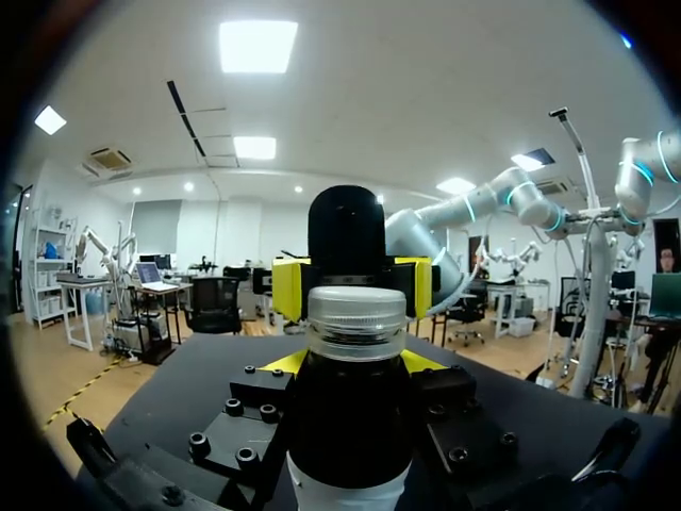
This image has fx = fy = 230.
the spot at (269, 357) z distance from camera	47 cm.
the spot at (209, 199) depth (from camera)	322 cm.
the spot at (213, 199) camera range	324 cm.
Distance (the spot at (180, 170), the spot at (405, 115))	280 cm.
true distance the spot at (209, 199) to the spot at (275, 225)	129 cm.
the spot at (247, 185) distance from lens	294 cm.
